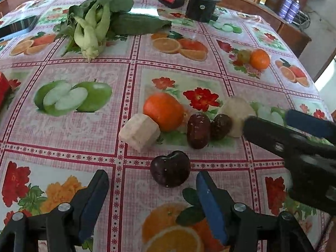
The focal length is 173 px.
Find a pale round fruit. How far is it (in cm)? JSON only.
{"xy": [237, 115], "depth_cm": 13.7}
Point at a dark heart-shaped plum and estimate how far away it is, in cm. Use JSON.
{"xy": [170, 168], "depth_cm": 11.4}
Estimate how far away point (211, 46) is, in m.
0.249
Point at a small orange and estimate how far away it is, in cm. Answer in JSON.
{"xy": [260, 59], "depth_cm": 21.9}
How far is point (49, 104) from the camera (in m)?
0.152
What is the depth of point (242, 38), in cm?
29.4
